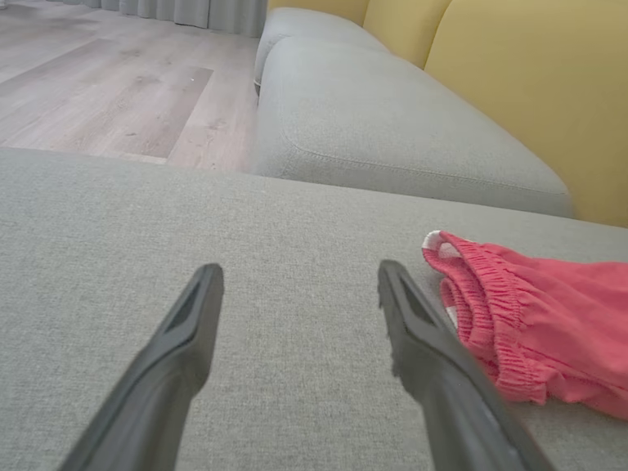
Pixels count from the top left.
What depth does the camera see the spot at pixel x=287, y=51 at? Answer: About 1.278 meters.
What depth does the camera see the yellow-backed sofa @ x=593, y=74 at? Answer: About 0.791 meters.
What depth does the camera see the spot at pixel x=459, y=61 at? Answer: About 1.327 meters.
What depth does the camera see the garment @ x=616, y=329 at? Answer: About 0.258 meters.
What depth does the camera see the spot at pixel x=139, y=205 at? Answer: About 0.332 meters.
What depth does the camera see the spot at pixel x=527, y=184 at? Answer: About 0.711 meters.
